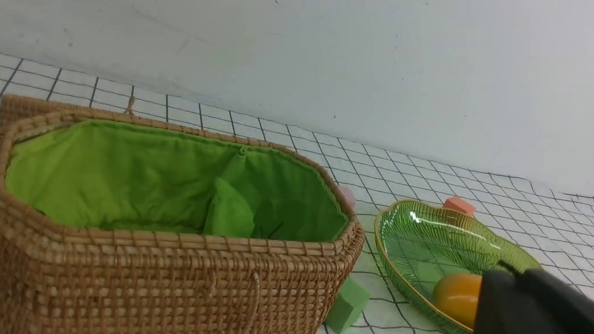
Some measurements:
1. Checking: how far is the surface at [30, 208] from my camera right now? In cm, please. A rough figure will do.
Approx. 30 centimeters.
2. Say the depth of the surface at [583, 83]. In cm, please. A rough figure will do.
Approx. 89 centimeters.
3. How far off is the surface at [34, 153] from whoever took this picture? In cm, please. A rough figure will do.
Approx. 36 centimeters.
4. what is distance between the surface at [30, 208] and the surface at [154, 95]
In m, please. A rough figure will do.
Approx. 0.48 meters.
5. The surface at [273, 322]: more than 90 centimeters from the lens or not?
No.
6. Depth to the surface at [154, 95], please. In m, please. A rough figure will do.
Approx. 0.76 meters.
